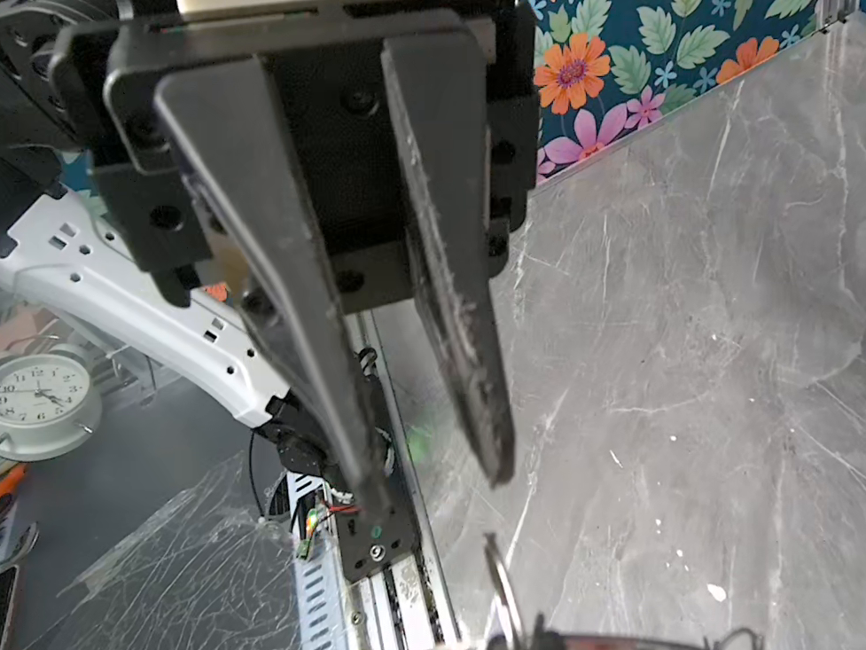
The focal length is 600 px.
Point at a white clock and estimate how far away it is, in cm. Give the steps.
Location: (41, 404)
Endpoints: (27, 355), (48, 457)
Span in pixels = sqrt((48 - 27)^2 + (457 - 355)^2) = 104 px
Actual span ≈ 11.8 cm
Depth = focal length * actual span / span in pixels = 600 * 11.8 / 104 = 68.1 cm
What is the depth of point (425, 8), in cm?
14.0
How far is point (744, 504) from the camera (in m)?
0.460
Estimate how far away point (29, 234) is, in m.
0.375
